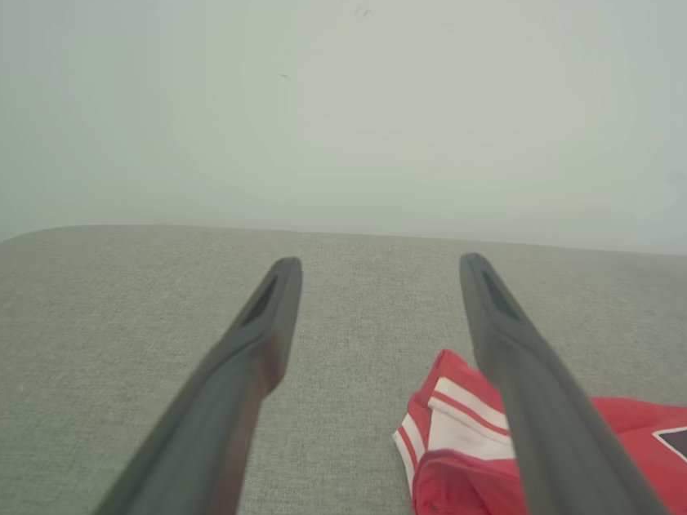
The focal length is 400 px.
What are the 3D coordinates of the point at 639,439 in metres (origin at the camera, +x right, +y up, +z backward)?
(0.167, -0.105, -0.209)

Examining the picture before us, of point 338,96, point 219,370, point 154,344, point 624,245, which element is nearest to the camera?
point 219,370

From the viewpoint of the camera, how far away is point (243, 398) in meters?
0.07

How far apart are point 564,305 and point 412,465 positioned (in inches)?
9.06

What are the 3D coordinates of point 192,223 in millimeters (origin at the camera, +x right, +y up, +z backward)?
(-251, 60, -712)

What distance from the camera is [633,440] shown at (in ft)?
0.69

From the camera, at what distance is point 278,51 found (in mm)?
565

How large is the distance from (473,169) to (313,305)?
400 mm

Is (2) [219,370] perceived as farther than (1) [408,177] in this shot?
No

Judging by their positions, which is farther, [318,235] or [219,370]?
[318,235]

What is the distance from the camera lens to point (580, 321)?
337mm

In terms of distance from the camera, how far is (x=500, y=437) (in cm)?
22.7

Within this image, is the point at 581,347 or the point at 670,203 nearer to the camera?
the point at 581,347

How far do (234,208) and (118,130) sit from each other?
7.98 inches

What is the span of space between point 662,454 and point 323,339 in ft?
0.74

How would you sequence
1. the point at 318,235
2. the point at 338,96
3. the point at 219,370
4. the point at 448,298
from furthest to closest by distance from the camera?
1. the point at 338,96
2. the point at 318,235
3. the point at 448,298
4. the point at 219,370

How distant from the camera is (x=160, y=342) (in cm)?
31.9

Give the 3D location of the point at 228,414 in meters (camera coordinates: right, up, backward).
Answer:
(-0.018, -0.025, -0.070)

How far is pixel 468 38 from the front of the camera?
53.1 centimetres

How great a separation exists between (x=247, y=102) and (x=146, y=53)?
0.489 feet

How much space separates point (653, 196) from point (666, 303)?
0.37 meters

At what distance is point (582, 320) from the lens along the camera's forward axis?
0.34m

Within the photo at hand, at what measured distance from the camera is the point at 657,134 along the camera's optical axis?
0.57 metres
